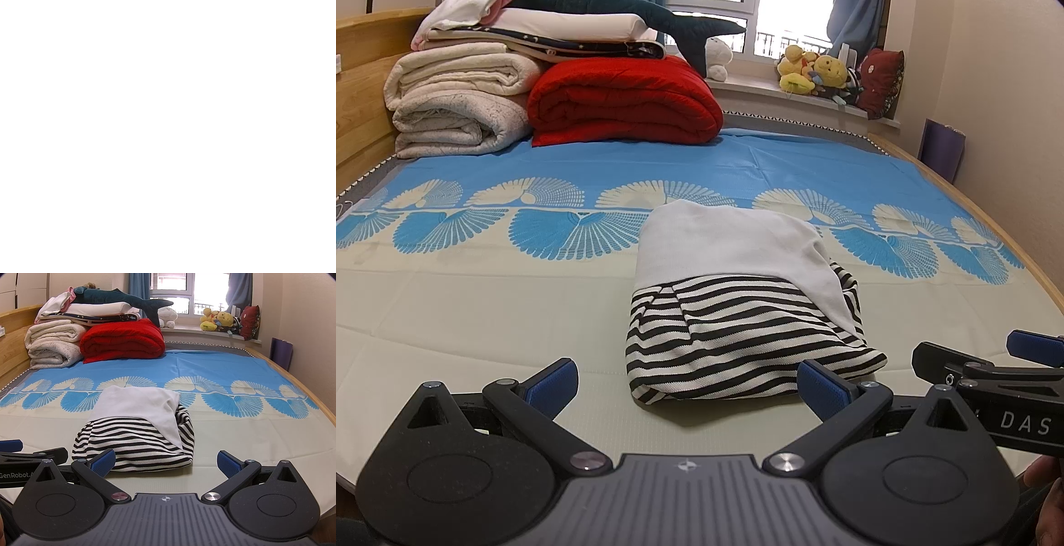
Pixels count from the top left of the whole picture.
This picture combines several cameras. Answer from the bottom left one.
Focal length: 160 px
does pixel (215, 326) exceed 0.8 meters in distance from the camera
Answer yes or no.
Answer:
yes
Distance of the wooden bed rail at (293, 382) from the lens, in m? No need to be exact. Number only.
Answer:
0.70
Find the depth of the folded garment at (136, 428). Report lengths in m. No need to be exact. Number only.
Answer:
0.34
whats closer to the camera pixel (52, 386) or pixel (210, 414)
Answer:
pixel (210, 414)
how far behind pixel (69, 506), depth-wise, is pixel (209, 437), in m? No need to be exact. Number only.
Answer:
0.37
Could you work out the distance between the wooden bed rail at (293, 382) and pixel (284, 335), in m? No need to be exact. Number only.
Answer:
0.79
